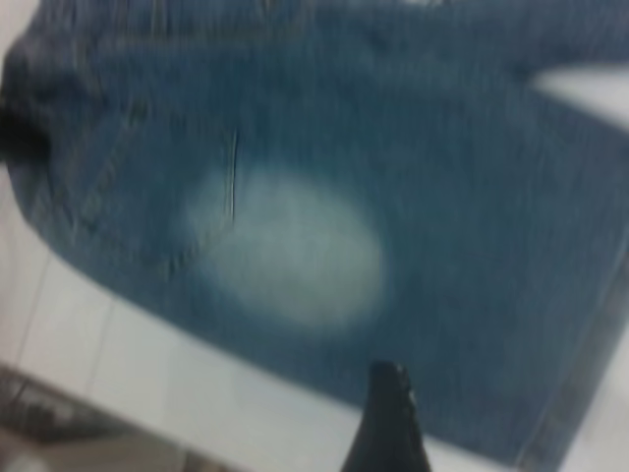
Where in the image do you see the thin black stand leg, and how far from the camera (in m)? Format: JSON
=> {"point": null, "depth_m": null}
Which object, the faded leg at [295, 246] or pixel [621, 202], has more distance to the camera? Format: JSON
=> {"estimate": "faded leg at [295, 246]"}
